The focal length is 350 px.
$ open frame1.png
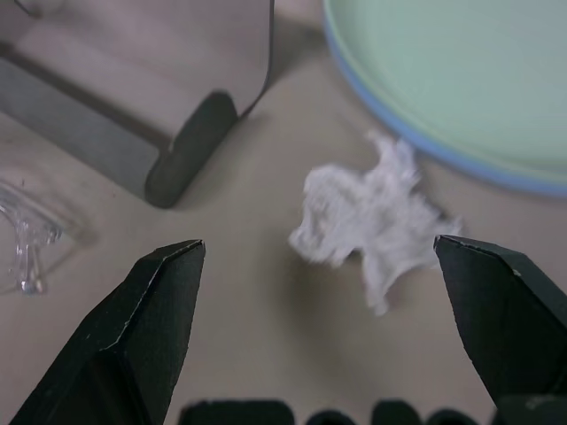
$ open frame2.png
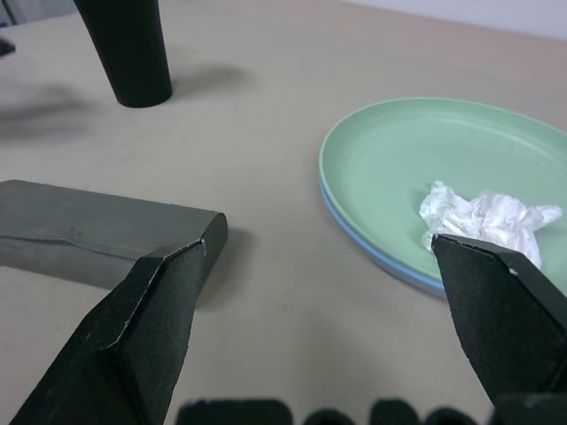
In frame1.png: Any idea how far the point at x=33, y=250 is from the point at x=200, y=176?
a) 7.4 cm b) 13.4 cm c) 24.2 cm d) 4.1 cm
a

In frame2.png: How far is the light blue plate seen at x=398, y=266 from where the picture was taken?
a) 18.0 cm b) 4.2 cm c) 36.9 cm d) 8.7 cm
a

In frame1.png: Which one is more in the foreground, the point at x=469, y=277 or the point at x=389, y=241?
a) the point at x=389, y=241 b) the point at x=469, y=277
b

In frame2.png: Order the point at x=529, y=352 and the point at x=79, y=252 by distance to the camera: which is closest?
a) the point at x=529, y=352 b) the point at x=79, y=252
a

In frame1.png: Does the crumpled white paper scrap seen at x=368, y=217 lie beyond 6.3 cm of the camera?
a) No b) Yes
b

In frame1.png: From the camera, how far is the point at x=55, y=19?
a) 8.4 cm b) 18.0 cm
b

